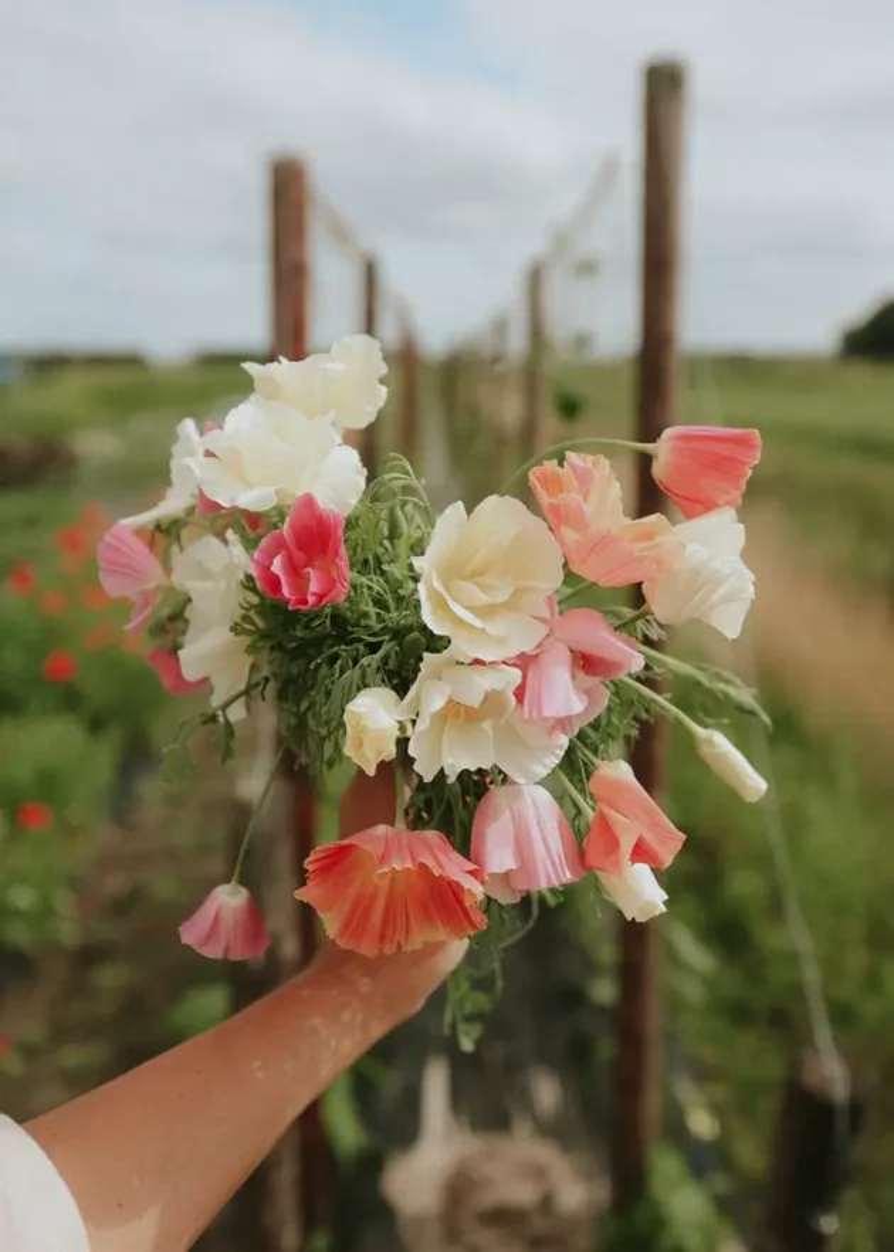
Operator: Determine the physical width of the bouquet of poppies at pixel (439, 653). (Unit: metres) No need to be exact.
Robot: around 0.26 metres
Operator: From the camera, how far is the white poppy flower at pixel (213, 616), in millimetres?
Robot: around 689 millimetres
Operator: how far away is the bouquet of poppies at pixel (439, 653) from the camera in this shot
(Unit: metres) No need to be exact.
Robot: around 0.65 metres
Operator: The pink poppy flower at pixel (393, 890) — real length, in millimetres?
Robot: around 69 millimetres
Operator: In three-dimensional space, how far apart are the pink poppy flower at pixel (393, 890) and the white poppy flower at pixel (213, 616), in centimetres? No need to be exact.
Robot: around 14 centimetres
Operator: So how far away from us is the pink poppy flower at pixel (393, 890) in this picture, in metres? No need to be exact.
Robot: around 0.63 metres
